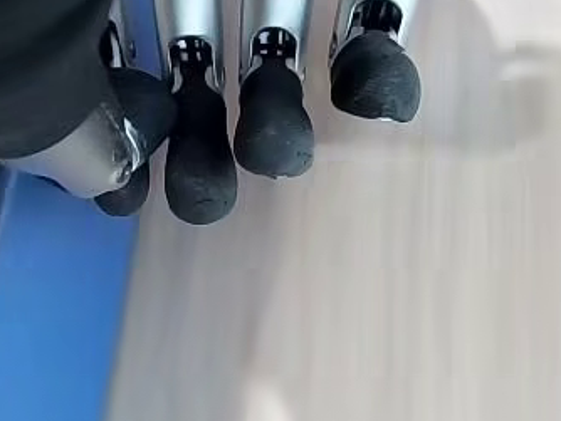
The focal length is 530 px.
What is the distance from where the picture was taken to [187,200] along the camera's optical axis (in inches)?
4.54

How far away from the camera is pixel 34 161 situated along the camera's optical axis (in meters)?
0.082

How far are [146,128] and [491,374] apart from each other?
105mm

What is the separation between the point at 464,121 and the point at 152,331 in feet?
0.383

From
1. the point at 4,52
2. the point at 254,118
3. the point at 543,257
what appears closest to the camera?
the point at 4,52

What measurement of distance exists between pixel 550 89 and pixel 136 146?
0.387 feet

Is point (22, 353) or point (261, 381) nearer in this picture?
point (22, 353)

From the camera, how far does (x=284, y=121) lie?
11.8 cm

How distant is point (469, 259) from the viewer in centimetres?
15.8

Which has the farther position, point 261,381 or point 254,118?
point 261,381

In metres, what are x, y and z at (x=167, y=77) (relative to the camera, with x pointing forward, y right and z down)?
(0.127, -0.028, -0.033)

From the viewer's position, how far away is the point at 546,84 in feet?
0.533

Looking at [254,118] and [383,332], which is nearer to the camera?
[254,118]

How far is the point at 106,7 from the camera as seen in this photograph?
6.5 cm

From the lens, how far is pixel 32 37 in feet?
0.181

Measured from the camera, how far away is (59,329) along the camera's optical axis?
139mm

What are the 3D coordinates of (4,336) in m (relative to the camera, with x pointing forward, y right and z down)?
(0.114, -0.062, 0.029)

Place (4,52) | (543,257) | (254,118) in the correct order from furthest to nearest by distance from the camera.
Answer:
(543,257) → (254,118) → (4,52)

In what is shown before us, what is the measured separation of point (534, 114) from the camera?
0.161m

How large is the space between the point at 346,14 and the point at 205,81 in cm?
3.8

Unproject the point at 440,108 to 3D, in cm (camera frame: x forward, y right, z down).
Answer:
(17.0, 4.7, -3.1)

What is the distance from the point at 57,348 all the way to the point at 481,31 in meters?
0.155
